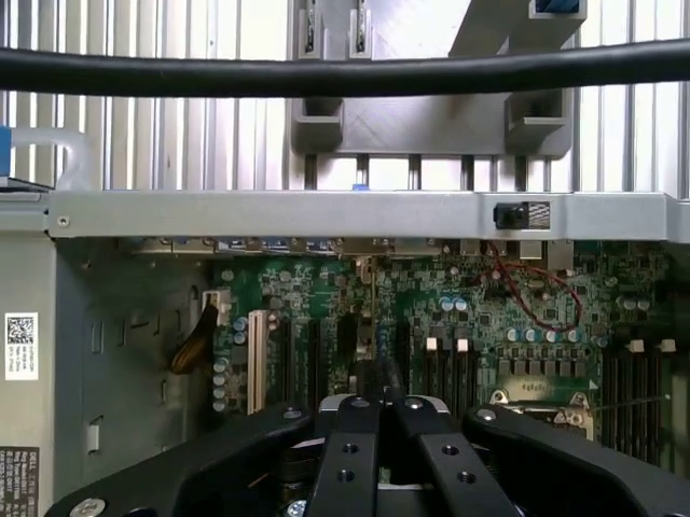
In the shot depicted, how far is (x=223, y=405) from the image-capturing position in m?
0.30

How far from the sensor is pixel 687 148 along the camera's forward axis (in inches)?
12.36

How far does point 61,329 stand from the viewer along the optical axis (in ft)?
0.54

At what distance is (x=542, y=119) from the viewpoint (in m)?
0.28

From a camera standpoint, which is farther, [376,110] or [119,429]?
[376,110]

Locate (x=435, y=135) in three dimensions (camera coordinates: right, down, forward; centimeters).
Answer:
(6.8, -9.6, 31.7)

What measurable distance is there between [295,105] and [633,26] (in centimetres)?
26.3

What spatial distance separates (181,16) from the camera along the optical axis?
1.074 ft

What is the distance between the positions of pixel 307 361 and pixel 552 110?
0.24m

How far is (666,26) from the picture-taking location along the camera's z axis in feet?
1.04

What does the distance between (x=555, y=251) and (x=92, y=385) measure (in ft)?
0.87

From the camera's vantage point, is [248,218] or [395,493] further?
[248,218]

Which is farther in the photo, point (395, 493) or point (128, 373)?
point (128, 373)

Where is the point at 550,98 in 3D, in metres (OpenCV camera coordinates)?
(0.141, -0.113, 0.287)

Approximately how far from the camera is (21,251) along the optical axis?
0.16 meters

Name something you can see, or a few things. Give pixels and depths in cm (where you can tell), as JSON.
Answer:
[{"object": "square code label", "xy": [19, 330], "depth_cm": 15.8}, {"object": "thick black cable", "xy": [325, 70]}, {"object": "motherboard", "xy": [485, 323], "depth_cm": 29.8}, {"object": "red wire", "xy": [514, 292]}]

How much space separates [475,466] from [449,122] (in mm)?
281

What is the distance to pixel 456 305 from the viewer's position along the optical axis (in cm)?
29.2
